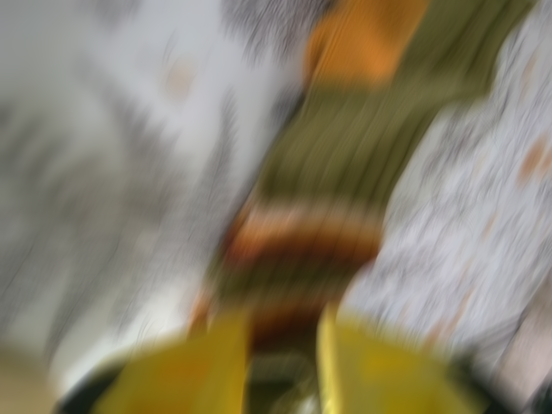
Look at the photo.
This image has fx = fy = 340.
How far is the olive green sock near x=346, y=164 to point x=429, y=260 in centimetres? 16.1 cm
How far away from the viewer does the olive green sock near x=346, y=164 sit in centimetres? 14.7 cm
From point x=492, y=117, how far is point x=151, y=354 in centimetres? 24.4 cm
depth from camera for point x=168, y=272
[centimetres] 13.2 cm
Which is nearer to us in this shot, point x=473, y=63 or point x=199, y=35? point x=199, y=35
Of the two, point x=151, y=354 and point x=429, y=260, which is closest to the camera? point x=151, y=354
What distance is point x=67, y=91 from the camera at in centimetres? 8.9 cm
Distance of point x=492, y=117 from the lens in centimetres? 22.1 cm
